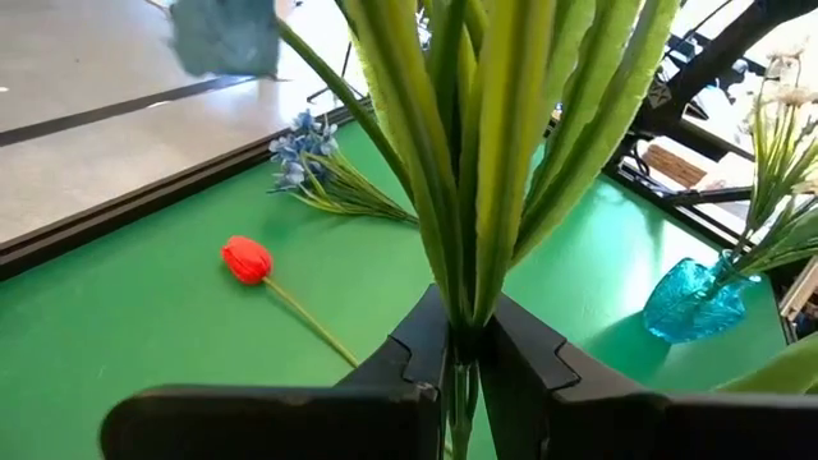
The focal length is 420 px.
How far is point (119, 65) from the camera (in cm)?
214.5
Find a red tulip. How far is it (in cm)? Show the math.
Pixel: (248, 260)
Edge pixels: (229, 241), (265, 277)
Apparent span = sqrt((265 - 229)^2 + (277 - 241)^2) = 51 px
True span ≈ 4.6 cm
Distance = focal length * true span / apparent span = 420 * 4.6 / 51 = 37.9 cm
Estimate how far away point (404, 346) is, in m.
0.072
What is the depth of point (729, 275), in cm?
47.0
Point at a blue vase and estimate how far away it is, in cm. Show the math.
Pixel: (694, 308)
Edge pixels: (665, 340), (732, 264)
Apparent span = sqrt((732 - 665)^2 + (340 - 264)^2) = 101 px
True span ≈ 12.7 cm
Distance = focal length * true span / apparent span = 420 * 12.7 / 101 = 52.8 cm
